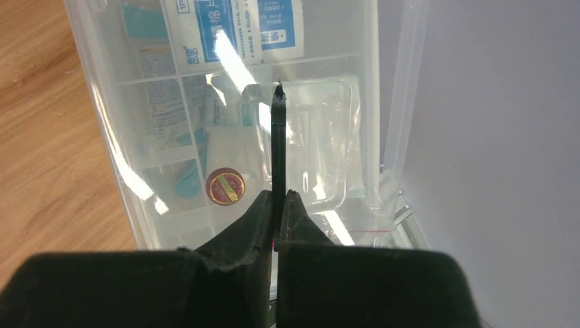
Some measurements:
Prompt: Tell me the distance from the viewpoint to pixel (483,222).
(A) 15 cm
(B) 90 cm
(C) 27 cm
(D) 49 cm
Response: C

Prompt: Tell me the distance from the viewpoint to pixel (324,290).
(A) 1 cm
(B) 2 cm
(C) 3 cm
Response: C

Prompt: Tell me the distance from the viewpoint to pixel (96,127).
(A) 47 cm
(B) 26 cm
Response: B

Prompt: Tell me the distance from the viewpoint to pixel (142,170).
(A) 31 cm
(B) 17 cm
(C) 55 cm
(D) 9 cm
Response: B

